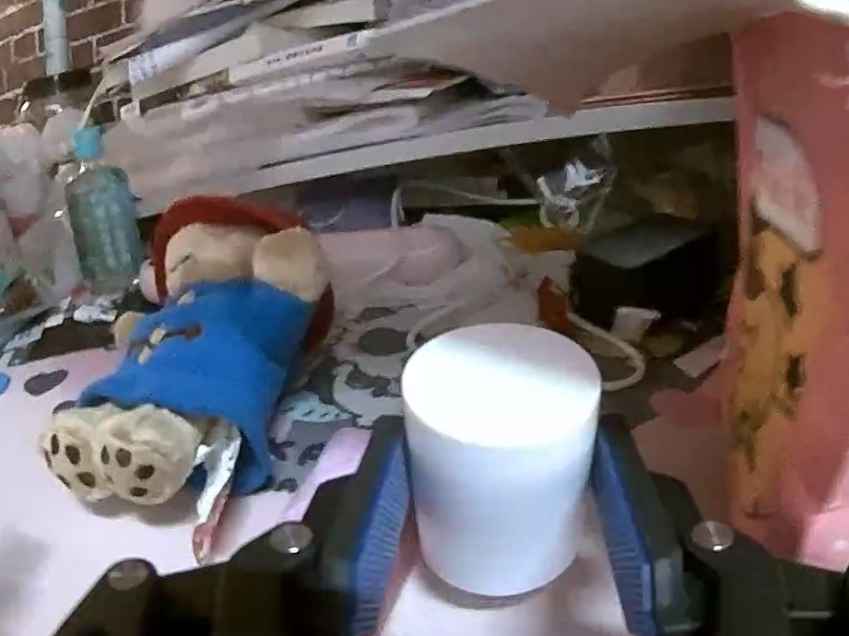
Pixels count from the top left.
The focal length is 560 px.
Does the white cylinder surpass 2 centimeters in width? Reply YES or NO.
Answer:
YES
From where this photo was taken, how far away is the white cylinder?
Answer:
9.0 centimeters
